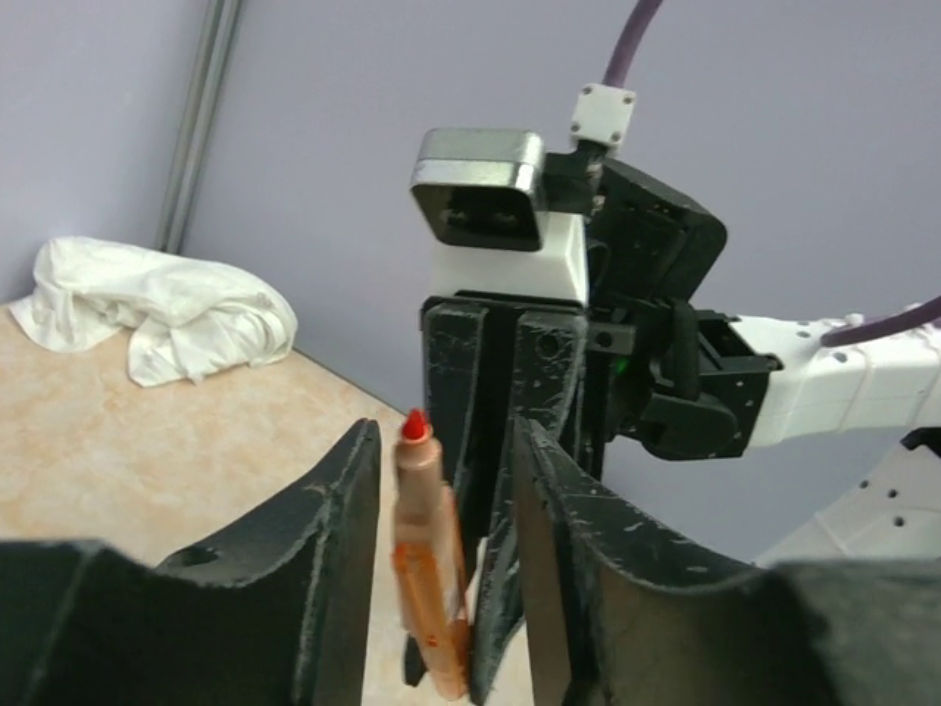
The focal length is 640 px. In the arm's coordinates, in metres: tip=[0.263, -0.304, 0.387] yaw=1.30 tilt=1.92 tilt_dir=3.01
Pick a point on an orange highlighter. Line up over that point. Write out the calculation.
Orange highlighter: pixel (430, 567)
Where the gripper would land: below the picture
Offset right in the picture ≈ 0.010 m
Offset up in the picture ≈ -0.005 m, ignoring height (the point only appears above the landing spot because of the viewpoint)
Picture right, in the arm's axes = (cos(yaw), sin(yaw)) = (cos(1.30), sin(1.30)) = (0.267, 0.964)
Picture up, in the arm's axes = (-sin(yaw), cos(yaw)) = (-0.964, 0.267)
Move = offset right · picture right + offset up · picture up = 0.010 · (0.267, 0.964) + (-0.005) · (-0.964, 0.267) = (0.007, 0.008) m
Target = tip + move = (0.263, -0.304) + (0.007, 0.008) = (0.270, -0.296) m
Length of the move = √(0.007² + 0.008²) = 0.011 m
Already lined up (within 0.02 m)? 0.011 < 0.02, so yes
